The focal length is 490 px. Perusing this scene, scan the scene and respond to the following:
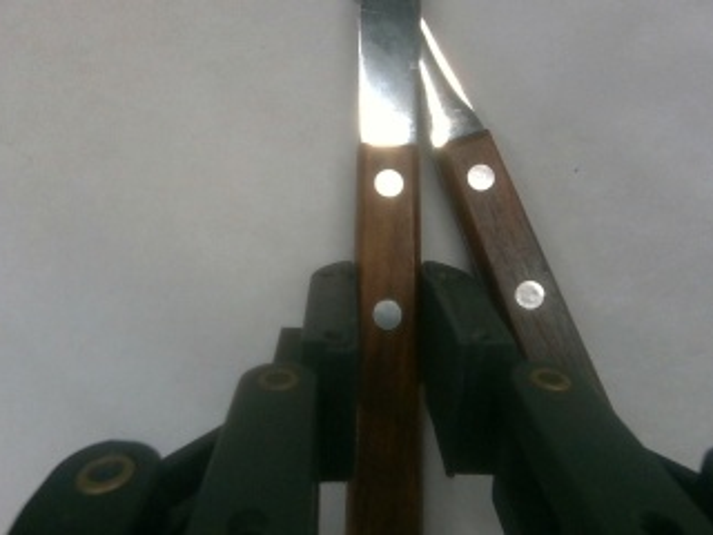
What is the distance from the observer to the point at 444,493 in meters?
0.099

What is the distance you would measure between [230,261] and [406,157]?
5.1 centimetres

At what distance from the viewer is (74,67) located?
0.409 feet

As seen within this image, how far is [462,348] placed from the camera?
68mm

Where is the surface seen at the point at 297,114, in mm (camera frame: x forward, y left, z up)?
(119, 15, 38)

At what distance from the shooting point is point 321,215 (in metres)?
0.116

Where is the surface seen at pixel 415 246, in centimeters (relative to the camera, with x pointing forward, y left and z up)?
(8.6, -1.0, 0.4)

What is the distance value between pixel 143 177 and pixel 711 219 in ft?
0.438

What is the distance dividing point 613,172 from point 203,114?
0.099 meters

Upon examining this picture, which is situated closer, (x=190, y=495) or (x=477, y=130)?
(x=190, y=495)

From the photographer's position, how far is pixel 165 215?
0.388 feet

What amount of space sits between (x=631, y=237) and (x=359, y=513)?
0.083m

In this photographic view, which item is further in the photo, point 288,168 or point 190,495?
point 288,168

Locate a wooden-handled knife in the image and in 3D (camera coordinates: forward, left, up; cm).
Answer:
[386, 257], at (8.6, -0.5, 0.2)

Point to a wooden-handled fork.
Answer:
(509, 253)

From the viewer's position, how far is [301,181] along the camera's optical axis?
11.7 cm

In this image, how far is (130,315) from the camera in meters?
0.116

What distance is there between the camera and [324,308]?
3.11 inches

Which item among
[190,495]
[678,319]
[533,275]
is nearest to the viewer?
[190,495]
